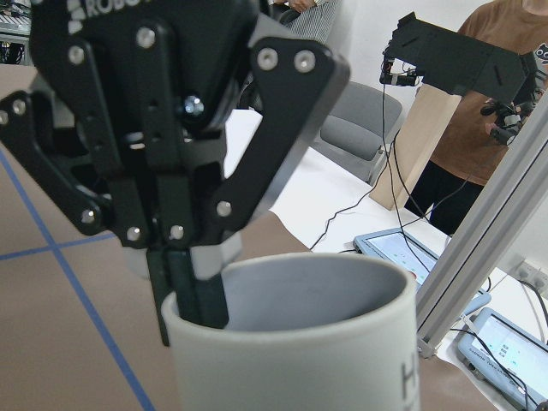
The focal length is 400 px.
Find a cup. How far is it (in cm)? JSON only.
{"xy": [318, 337], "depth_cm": 11.5}
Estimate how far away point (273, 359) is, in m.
0.116
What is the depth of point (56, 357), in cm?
42.7
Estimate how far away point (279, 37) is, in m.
0.118
